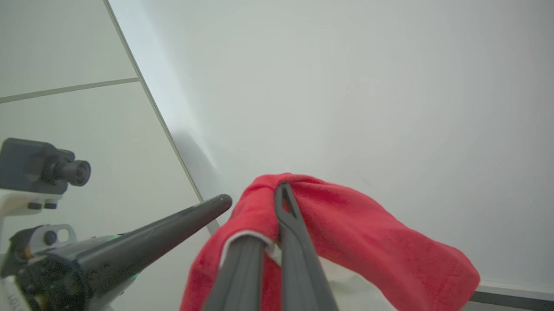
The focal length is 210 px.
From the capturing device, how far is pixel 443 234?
1.663 ft

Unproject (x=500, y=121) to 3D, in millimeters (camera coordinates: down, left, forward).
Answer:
(-94, -412, 355)

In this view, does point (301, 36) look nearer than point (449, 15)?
No

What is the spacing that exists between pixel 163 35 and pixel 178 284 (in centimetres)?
90.8

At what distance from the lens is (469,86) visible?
362 mm

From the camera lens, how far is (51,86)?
0.484m

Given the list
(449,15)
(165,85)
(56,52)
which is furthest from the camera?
(165,85)

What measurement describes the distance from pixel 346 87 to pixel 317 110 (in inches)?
3.67

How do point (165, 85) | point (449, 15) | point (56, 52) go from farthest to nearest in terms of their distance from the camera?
point (165, 85)
point (56, 52)
point (449, 15)

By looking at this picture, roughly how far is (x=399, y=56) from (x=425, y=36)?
5.1cm

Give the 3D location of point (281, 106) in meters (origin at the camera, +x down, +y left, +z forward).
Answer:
(-0.197, -0.024, 0.620)

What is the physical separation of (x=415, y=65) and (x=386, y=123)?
12.5 cm

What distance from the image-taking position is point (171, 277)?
2.337 ft

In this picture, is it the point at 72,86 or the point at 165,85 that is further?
the point at 165,85

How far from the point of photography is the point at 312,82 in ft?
1.746

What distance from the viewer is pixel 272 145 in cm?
71.1

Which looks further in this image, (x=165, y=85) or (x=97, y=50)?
(x=165, y=85)

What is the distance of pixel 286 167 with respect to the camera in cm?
71.4

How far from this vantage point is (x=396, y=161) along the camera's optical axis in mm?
497

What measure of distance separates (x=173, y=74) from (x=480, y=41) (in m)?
0.933

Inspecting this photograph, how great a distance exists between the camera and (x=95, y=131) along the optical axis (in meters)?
0.630

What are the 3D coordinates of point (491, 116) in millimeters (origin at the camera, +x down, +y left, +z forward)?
(-103, -399, 360)

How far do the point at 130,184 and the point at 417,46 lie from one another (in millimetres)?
833
